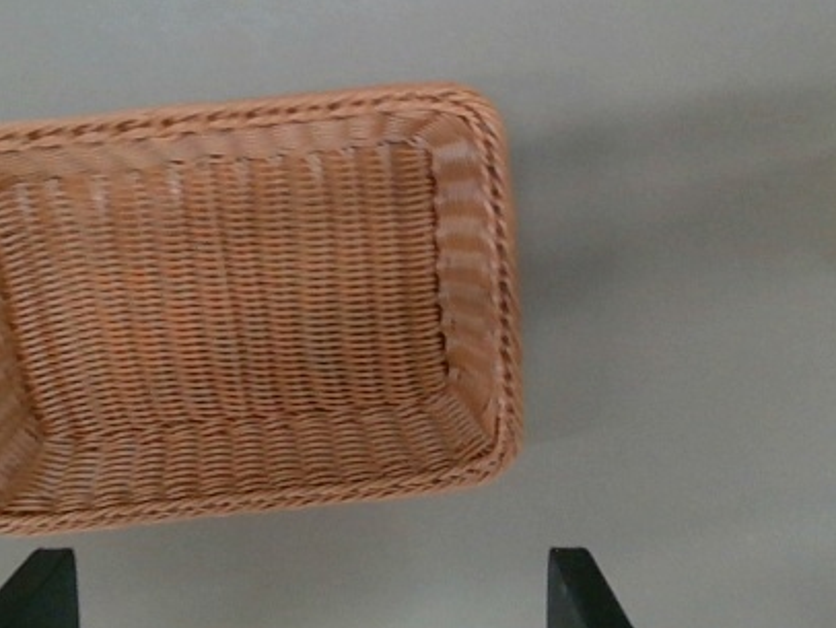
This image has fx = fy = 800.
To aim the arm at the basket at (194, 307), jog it 98 mm to the left and 5 mm up.
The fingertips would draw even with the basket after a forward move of 343 mm.
